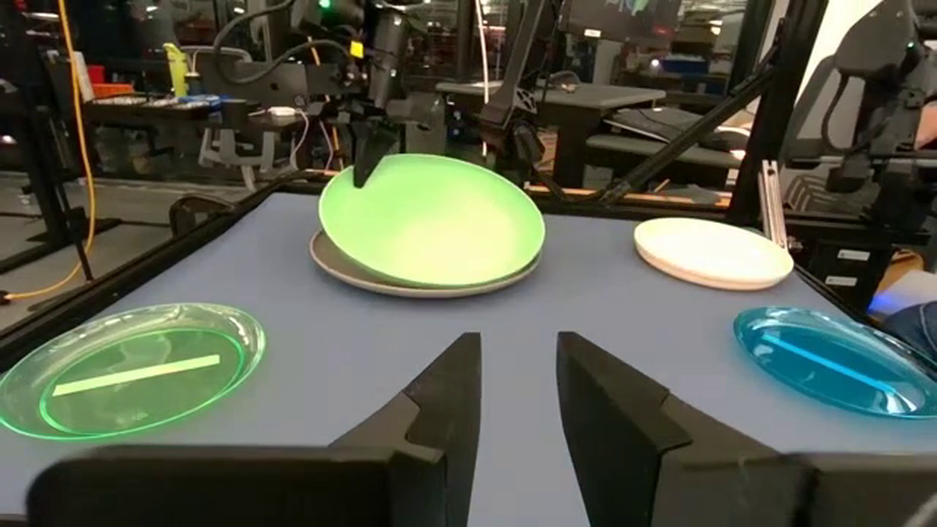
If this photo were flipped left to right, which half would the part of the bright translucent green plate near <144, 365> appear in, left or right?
Right
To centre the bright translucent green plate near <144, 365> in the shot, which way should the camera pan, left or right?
Left
